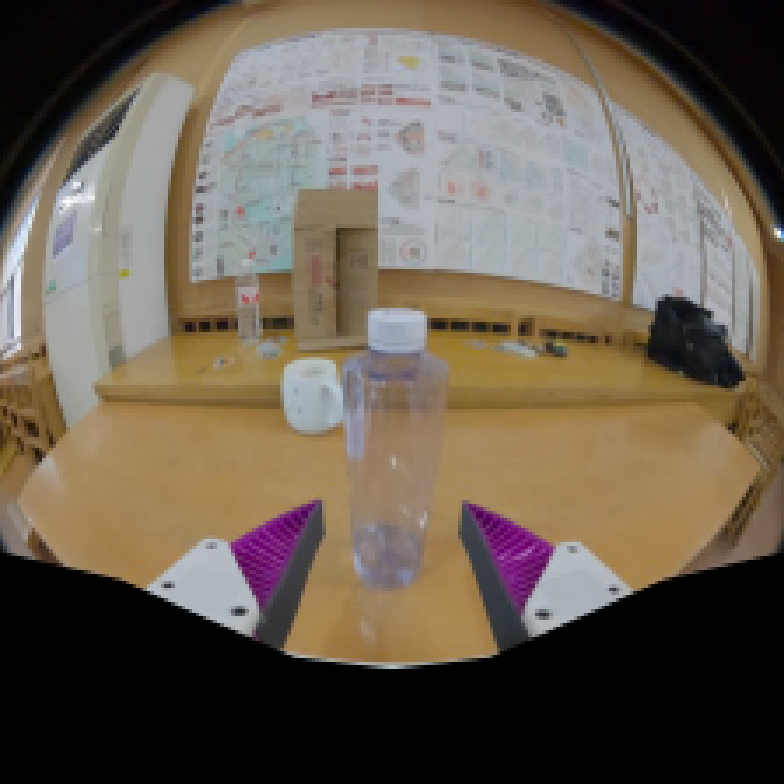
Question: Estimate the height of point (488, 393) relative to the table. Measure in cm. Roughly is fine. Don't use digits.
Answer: Three centimetres

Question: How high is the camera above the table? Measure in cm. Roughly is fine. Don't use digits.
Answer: Twenty-six centimetres

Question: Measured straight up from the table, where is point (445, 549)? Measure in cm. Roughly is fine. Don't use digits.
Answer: Zero centimetres

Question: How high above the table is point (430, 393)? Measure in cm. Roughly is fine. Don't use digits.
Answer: Nineteen centimetres

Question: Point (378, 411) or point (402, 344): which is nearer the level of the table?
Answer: Point (378, 411)

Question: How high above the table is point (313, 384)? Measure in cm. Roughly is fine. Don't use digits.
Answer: Nine centimetres

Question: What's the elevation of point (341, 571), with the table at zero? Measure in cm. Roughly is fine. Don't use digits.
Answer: Zero centimetres

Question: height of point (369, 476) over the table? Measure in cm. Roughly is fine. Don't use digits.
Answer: Fourteen centimetres

